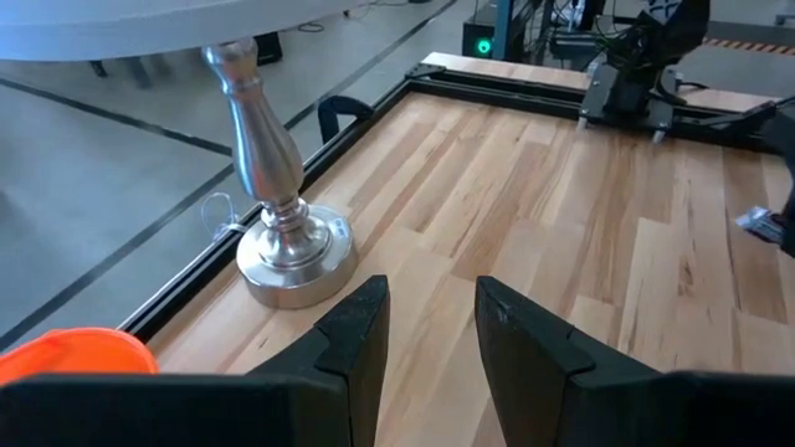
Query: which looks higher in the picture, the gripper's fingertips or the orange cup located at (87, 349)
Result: the gripper's fingertips
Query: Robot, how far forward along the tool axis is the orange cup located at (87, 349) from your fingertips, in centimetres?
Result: 13.6 cm
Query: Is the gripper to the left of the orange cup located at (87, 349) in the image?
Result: no
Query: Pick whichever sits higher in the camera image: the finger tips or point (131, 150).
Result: point (131, 150)
